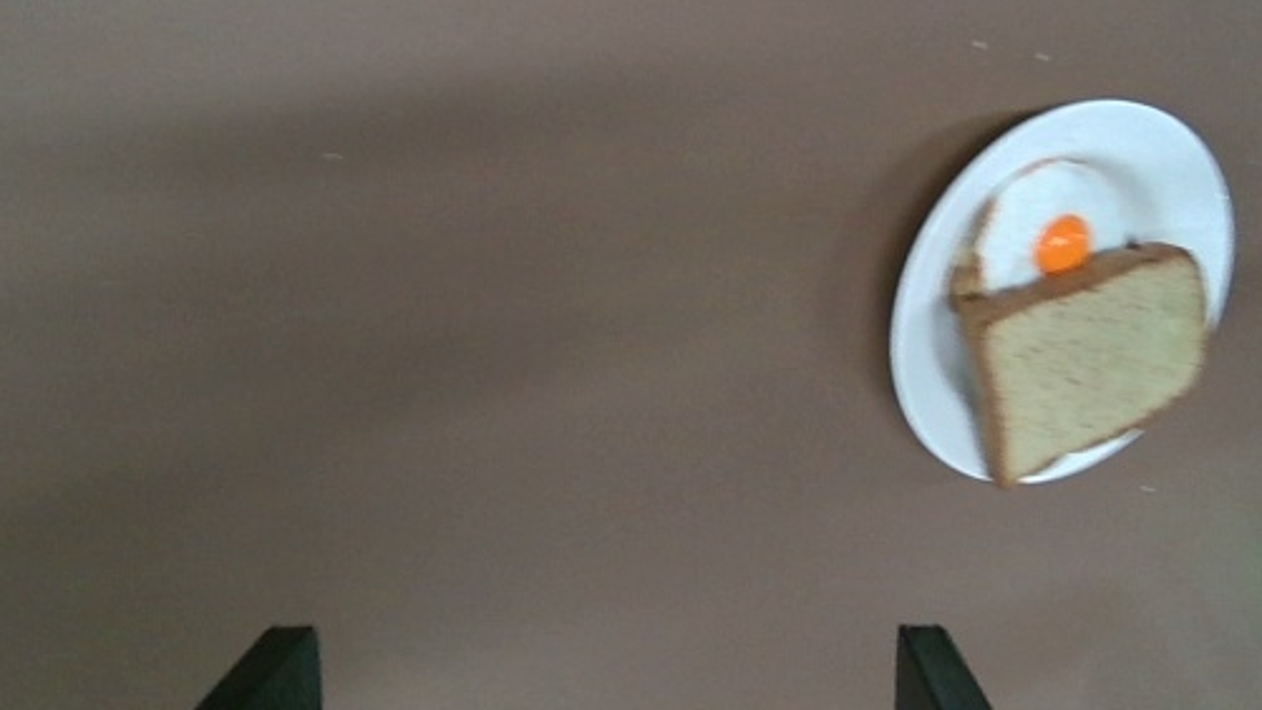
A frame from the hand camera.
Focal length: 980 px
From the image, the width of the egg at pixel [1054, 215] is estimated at 6.0 cm.
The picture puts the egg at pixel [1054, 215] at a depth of 50.9 cm.
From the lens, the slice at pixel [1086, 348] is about 51.3 cm away.
